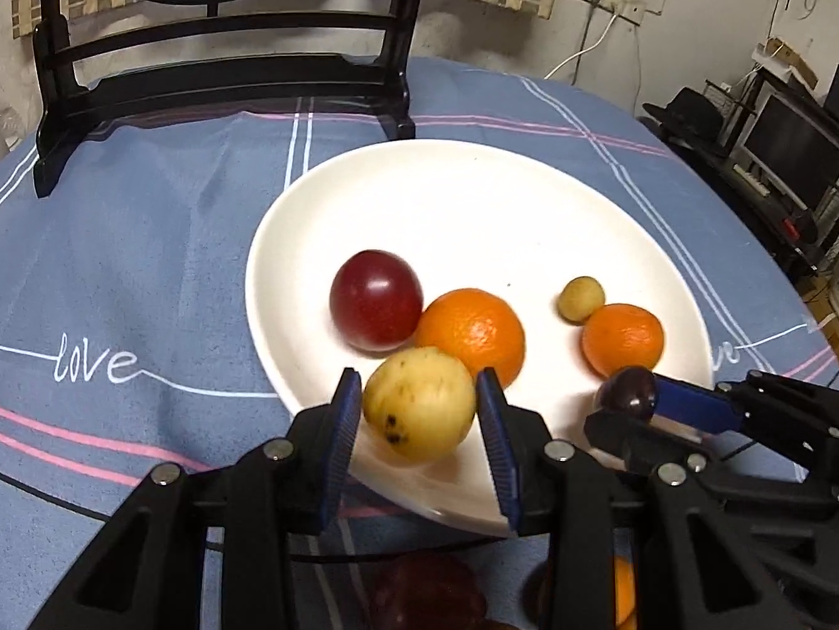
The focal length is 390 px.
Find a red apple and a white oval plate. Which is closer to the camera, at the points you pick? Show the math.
Red apple: pixel (377, 297), depth ≈ 14.5 cm
White oval plate: pixel (474, 215), depth ≈ 25.3 cm
Depths: 14.5 < 25.3
Closer: red apple
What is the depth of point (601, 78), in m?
1.000
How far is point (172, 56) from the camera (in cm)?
72.6
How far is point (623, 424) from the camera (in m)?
0.119
